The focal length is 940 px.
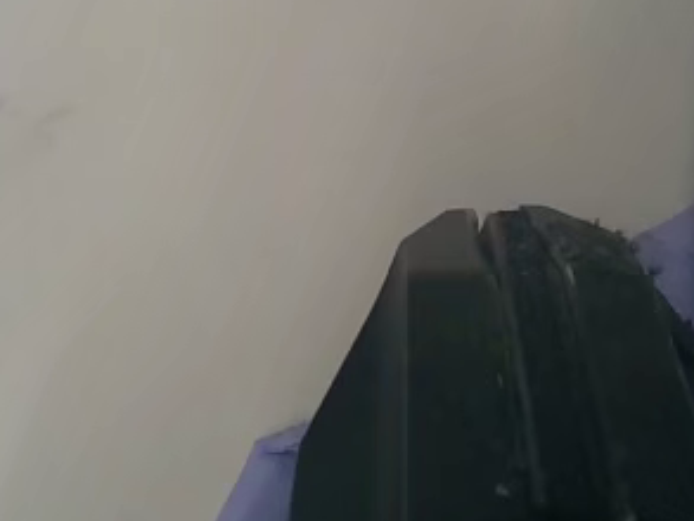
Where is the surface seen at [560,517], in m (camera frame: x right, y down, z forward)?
(0.013, 0.016, 0.058)

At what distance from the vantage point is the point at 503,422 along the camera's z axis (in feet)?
0.202

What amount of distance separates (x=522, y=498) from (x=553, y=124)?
0.179ft

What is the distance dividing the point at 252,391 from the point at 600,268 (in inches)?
1.63

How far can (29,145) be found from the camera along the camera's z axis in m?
0.123

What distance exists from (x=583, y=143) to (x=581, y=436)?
4.7 centimetres

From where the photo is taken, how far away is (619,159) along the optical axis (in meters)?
0.098

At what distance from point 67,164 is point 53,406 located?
0.031m

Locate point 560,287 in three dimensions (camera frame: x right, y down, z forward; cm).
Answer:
(1.6, 0.2, 7.0)

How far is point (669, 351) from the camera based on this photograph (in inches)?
2.60

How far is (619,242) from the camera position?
0.254 feet

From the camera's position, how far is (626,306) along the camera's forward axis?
0.068 meters

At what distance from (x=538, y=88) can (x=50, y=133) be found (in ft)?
0.205

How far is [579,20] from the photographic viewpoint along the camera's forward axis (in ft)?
0.348

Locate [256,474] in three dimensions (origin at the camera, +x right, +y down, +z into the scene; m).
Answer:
(-0.008, 0.020, 0.093)

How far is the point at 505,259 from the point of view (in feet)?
0.241

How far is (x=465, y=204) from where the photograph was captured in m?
0.102
